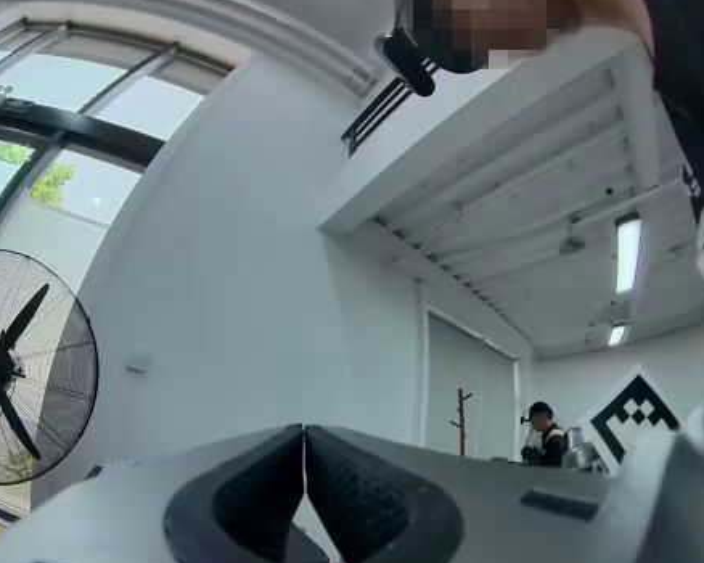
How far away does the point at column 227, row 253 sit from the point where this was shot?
The depth is 141 cm.
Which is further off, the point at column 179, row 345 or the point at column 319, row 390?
the point at column 319, row 390
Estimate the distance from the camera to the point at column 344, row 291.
Close to 197 cm.
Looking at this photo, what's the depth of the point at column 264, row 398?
Roughly 128 cm from the viewpoint.
